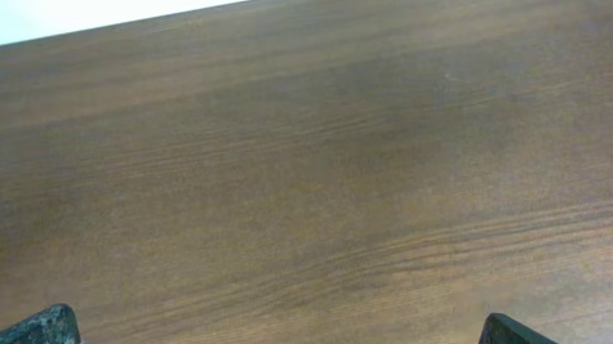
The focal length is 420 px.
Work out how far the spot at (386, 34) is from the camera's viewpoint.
Maybe 557 mm.

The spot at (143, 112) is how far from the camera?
About 494 mm from the camera.

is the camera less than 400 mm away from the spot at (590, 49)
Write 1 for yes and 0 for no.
0

